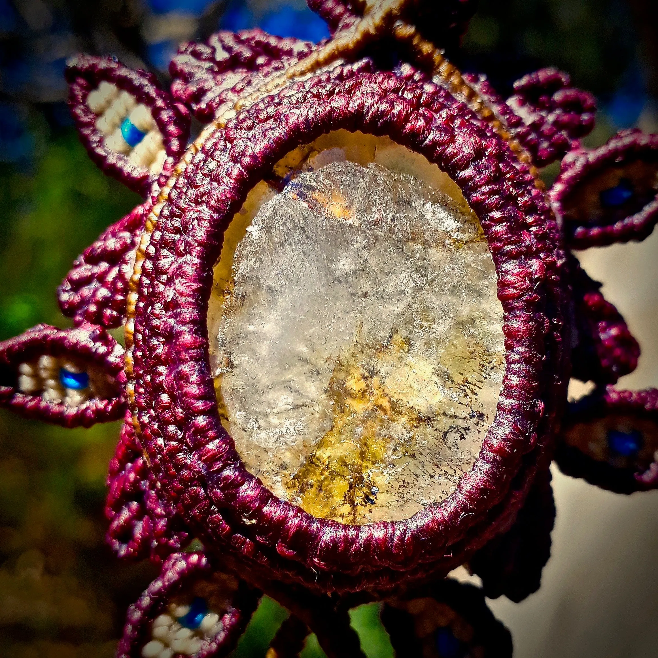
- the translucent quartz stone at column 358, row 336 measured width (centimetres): 2
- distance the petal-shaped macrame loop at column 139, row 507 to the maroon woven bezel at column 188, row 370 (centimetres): 2
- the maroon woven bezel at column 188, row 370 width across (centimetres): 3
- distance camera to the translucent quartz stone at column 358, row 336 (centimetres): 6
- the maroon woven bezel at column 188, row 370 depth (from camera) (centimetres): 6
